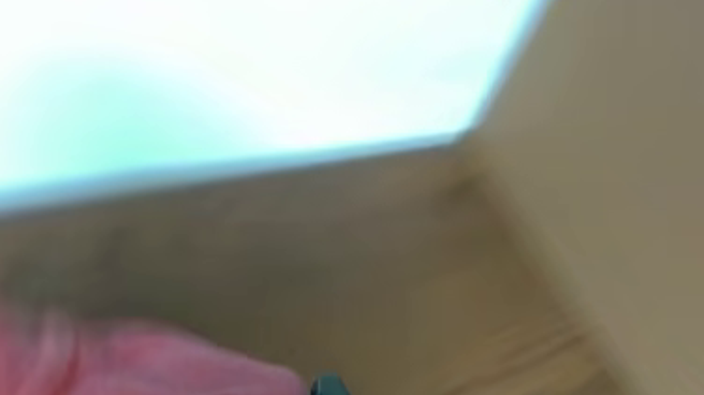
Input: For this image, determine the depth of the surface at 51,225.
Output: The distance from the camera to the surface at 51,225 is 23.6in.
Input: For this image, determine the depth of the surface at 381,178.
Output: The distance from the camera to the surface at 381,178 is 30.6in.
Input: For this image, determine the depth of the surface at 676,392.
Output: The distance from the camera to the surface at 676,392 is 22.6in.
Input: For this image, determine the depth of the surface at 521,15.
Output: The distance from the camera to the surface at 521,15 is 26.2in.
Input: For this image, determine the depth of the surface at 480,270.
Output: The distance from the camera to the surface at 480,270 is 28.1in.
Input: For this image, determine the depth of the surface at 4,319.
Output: The distance from the camera to the surface at 4,319 is 20.6in.
